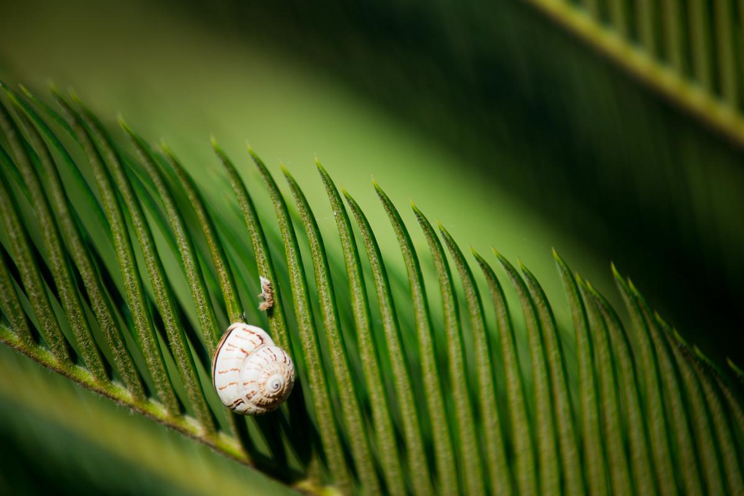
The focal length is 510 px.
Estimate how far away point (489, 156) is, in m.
0.102
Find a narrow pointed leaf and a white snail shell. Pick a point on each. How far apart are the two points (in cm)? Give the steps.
Narrow pointed leaf: pixel (156, 276), depth ≈ 7.3 cm
White snail shell: pixel (252, 371), depth ≈ 7.5 cm
Difference in the image plane ≈ 1.9 cm
Depth difference = 7.5 − 7.3 = 0.2 cm
Total distance = √(difference in the image plane² + depth difference²) = √(1.9² + 0.2²) = 1.9 cm
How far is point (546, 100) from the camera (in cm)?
9.9
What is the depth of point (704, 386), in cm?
8.1
